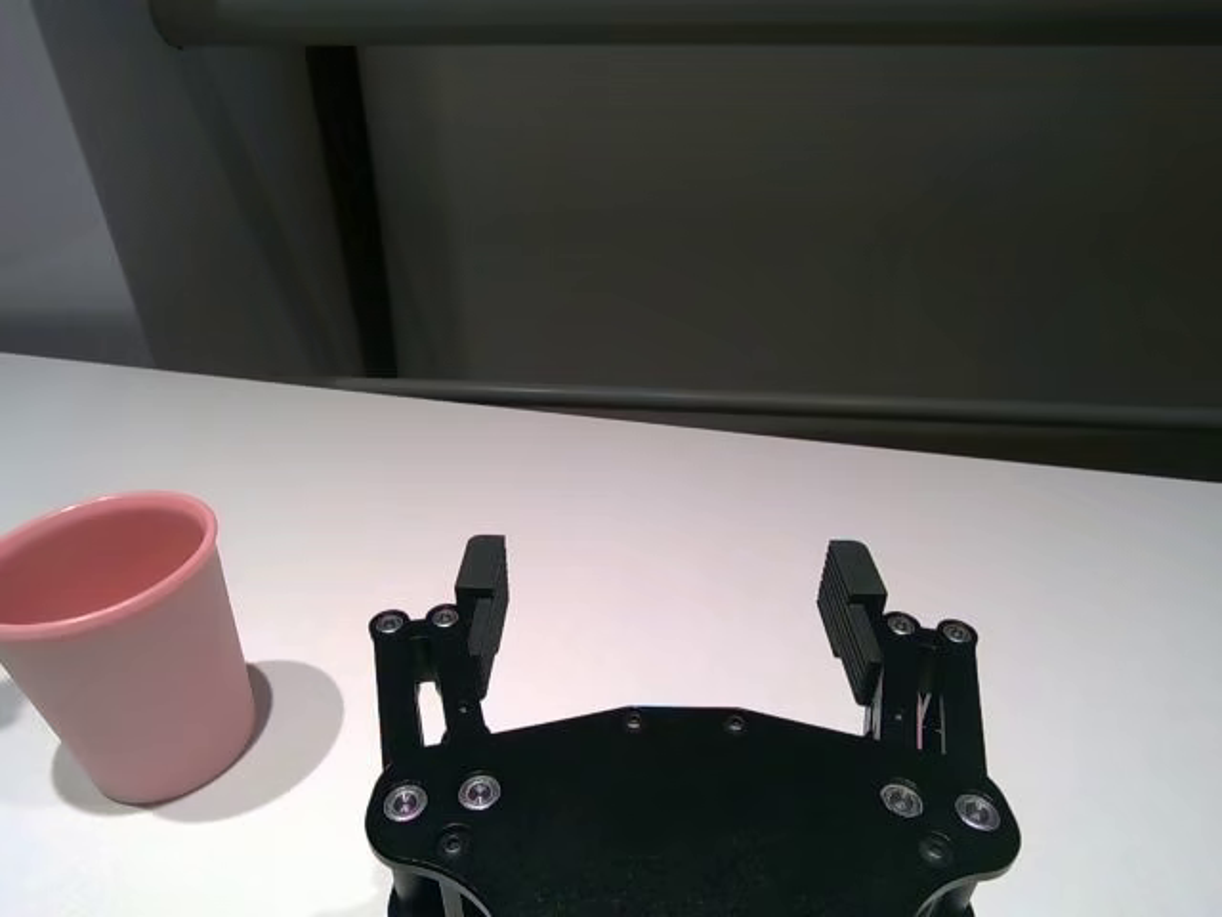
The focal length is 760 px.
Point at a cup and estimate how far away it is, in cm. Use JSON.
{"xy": [125, 669], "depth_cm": 21.4}
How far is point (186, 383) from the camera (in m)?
0.528
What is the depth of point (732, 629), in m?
0.313
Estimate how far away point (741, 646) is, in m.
0.304
